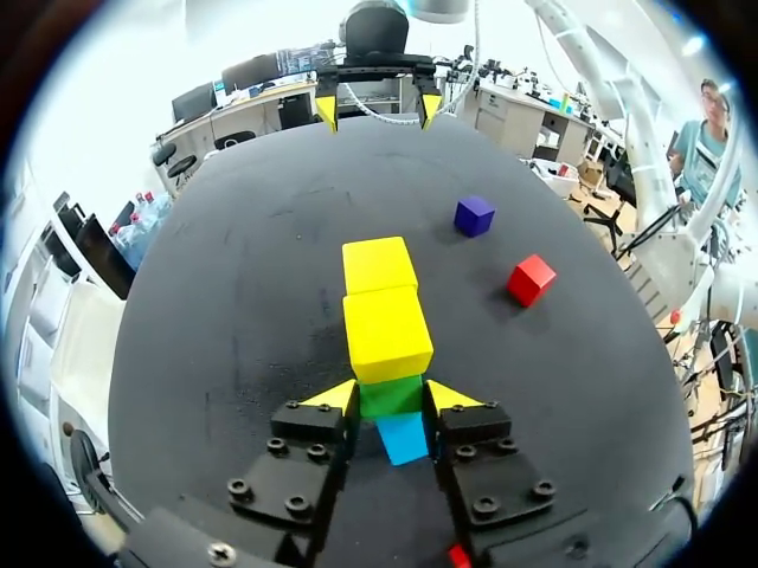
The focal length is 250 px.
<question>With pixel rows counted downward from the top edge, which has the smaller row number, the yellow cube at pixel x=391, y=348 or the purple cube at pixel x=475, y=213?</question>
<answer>the purple cube</answer>
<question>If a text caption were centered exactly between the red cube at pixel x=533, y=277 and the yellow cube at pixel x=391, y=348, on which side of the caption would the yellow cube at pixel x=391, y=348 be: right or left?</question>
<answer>left</answer>
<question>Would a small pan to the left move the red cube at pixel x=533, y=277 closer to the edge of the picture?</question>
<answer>yes</answer>
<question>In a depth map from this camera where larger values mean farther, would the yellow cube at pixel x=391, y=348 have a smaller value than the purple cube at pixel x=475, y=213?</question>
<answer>yes</answer>
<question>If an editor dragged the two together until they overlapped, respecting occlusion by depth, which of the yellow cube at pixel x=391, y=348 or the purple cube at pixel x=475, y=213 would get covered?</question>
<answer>the purple cube</answer>
